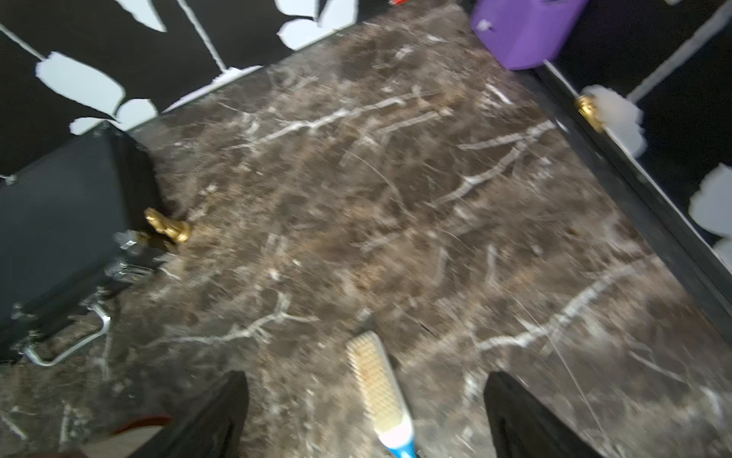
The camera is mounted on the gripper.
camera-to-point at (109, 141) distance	34.4 cm.
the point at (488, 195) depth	30.2 cm.
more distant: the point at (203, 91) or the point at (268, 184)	The point at (203, 91).
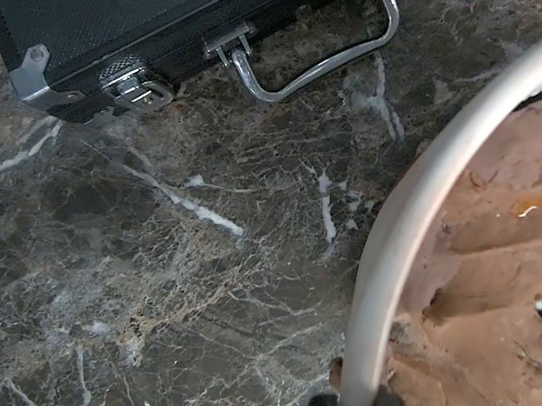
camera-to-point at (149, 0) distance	22.3 cm.
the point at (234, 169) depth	27.4 cm.
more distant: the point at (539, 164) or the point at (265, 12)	The point at (265, 12).
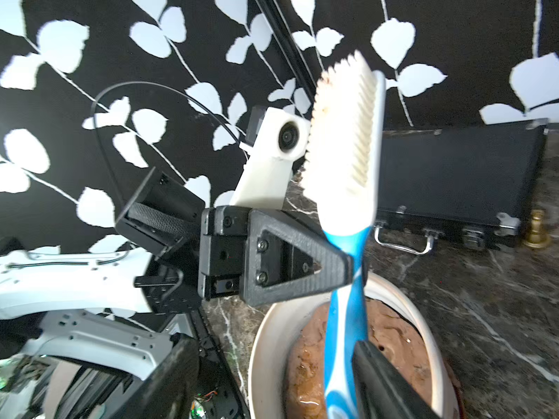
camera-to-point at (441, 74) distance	50.5 cm.
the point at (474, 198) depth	36.8 cm.
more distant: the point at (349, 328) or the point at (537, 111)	The point at (537, 111).
